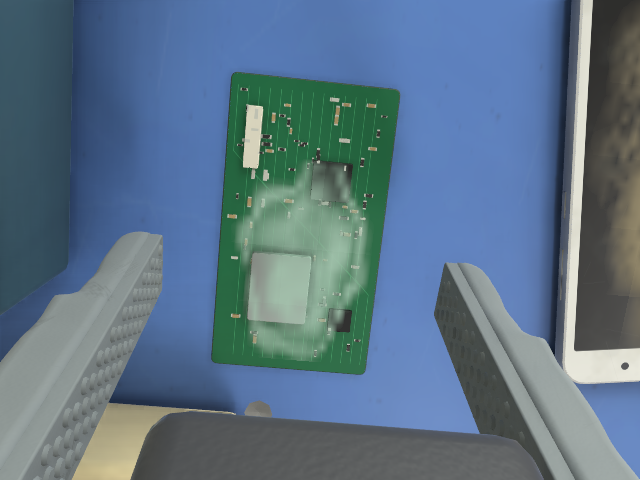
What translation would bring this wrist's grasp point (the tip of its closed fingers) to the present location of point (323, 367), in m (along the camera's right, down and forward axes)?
(0.006, 0.036, 0.050)

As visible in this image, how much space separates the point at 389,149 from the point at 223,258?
0.067 meters

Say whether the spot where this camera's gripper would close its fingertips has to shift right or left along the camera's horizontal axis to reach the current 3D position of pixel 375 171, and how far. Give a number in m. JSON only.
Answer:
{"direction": "right", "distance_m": 0.023}

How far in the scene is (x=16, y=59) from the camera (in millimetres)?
150

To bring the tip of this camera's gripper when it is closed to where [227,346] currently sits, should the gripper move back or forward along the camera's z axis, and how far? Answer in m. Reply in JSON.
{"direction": "forward", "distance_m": 0.047}

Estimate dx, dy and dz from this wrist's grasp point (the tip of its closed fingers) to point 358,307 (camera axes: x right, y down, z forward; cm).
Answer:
(1.8, 1.4, 4.6)

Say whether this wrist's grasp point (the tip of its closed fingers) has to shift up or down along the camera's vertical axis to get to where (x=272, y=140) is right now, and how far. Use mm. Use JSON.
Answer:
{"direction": "up", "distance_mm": 42}

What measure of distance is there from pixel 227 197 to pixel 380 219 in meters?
0.052

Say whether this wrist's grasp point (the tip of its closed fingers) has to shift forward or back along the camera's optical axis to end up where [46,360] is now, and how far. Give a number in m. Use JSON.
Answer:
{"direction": "back", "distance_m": 0.064}

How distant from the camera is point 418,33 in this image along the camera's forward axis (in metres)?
0.197

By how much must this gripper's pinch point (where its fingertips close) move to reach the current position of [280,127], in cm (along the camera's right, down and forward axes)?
(-0.8, -4.6, 3.2)

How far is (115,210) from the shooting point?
20.5cm

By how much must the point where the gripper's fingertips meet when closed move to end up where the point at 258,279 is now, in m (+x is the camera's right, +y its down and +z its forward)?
(-0.016, 0.004, 0.040)

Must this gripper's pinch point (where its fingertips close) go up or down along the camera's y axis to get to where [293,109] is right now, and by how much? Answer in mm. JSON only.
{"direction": "up", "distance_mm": 52}

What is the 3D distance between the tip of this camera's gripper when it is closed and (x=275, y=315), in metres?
0.047

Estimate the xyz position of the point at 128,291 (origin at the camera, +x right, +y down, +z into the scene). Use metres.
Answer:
(-0.041, 0.011, 0.132)

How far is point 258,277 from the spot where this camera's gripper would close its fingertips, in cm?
4.3

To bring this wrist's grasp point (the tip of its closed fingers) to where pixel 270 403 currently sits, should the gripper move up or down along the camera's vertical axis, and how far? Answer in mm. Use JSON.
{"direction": "down", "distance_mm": 49}

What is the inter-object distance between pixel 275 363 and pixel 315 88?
0.314 feet

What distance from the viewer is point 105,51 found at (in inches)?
7.64
